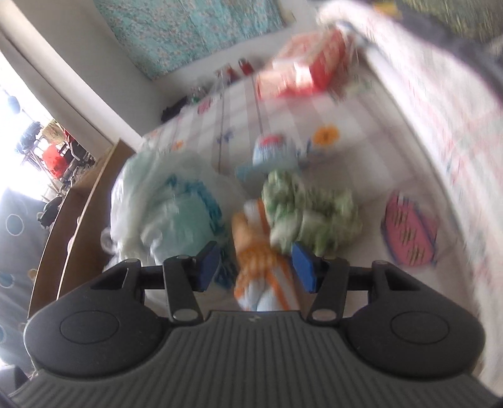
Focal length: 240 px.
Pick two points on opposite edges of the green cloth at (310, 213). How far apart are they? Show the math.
Actual span ≈ 7.8 cm
Edges: (265, 210), (358, 217)
Apparent span = √((358 - 265)² + (217 - 210)²) = 93 px
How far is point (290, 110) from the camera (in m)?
0.342
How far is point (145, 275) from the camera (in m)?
0.081
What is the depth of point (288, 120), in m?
0.331
